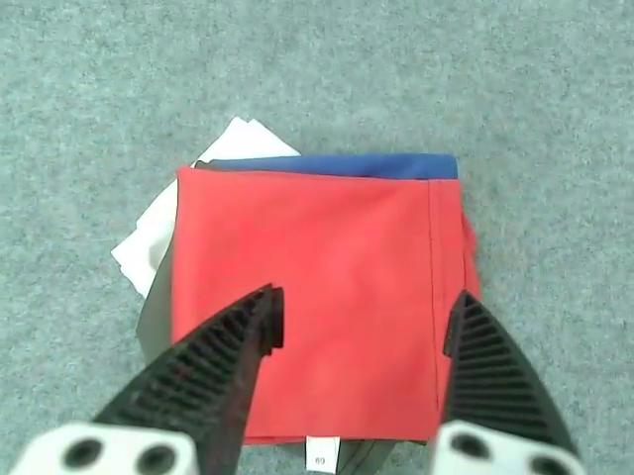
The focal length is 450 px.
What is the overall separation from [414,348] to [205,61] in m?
0.242

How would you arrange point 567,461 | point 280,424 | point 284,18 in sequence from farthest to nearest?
point 284,18
point 280,424
point 567,461

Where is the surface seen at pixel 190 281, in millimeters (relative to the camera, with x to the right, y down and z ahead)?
(-66, 27, 247)

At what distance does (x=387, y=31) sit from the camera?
1.158ft

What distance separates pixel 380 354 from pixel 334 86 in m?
0.200

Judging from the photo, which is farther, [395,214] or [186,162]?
[186,162]

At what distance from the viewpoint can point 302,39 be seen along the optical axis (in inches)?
13.38

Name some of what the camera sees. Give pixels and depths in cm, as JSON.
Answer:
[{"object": "white shirt", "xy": [149, 248], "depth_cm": 28.9}, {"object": "blue shirt", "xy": [337, 166], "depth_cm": 29.5}, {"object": "red shirt", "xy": [306, 296], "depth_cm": 25.2}]

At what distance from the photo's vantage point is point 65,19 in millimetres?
313

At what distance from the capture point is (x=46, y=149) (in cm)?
29.8

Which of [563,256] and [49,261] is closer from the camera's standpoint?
[49,261]

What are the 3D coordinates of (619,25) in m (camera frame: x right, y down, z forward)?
(0.271, -0.181, 0.393)

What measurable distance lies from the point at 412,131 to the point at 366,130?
3.7 centimetres

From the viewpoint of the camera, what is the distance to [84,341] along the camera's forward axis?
0.283 metres

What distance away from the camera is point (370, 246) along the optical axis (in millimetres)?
259

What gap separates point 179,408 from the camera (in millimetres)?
83

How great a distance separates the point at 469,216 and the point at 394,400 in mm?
160

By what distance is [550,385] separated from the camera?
13.08 inches
